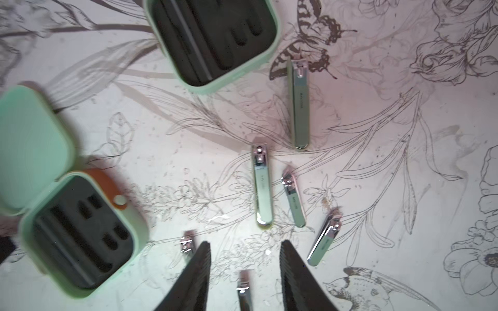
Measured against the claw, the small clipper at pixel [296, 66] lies right.
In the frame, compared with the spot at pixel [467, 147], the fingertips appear lower.
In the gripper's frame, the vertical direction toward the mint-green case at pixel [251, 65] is up.
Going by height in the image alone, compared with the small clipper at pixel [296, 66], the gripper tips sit lower.
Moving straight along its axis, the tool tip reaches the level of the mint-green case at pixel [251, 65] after 11.8 centimetres.
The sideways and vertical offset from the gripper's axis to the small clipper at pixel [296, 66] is 4.6 centimetres to the right and 8.2 centimetres up.
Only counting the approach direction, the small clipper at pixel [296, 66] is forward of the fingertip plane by 11.6 centimetres.
